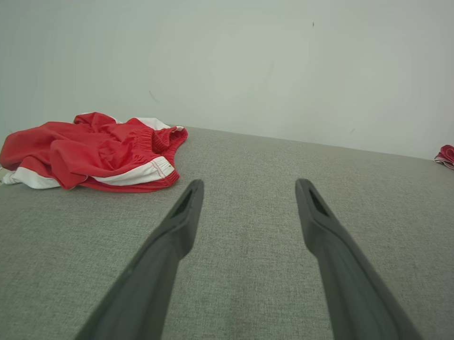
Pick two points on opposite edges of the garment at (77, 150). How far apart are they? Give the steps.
True size ~ 22.3 cm
Edges: (2, 148), (173, 154)
Size in the image = sqrt((173 - 2)**2 + (154 - 148)**2) = 171 px
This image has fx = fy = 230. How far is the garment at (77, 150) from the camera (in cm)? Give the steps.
Distance from the camera = focal length * true size / size in the image = 230 * 22.3 / 171 = 30.0 cm
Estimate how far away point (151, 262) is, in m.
0.066
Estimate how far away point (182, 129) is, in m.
0.403
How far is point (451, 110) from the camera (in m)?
0.608
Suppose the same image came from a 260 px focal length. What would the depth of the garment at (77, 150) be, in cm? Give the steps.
Distance from the camera = focal length * true size / size in the image = 260 * 22.3 / 171 = 33.9 cm
